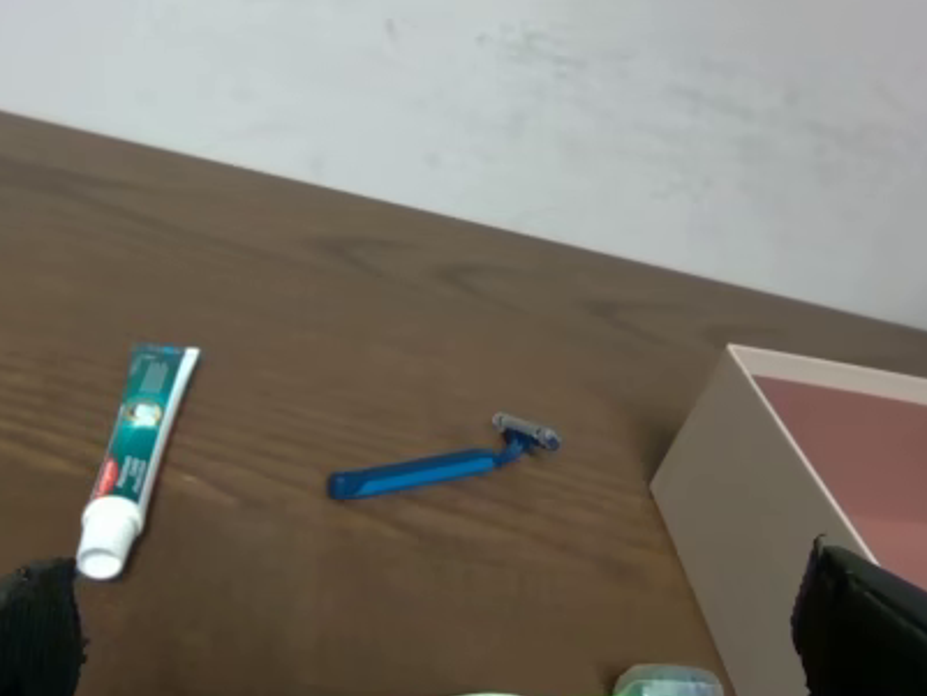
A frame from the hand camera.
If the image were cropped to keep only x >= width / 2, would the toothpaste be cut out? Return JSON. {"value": "yes"}
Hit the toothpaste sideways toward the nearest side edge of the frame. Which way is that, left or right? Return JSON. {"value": "left"}
